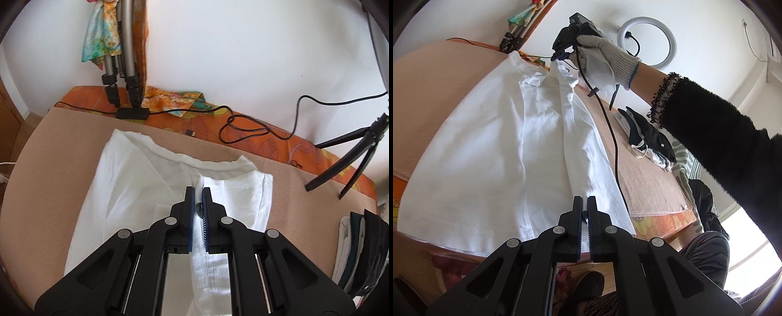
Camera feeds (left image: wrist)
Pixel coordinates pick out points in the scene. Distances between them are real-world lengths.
Going straight from the spot at 285,221 to the spot at 260,253 covers 15.8 cm.
A string stretched from the scarf at 111,43 to the white shirt at 136,190 would measure 20.1 cm.
Looking through the camera, the scarf at 111,43 is about 13.5 cm away.
Given the spot at 232,142 and the spot at 243,204, the farther one from the lens is the spot at 232,142.
Seen from the camera, the white shirt at 136,190 lies at a depth of 17.6 cm.
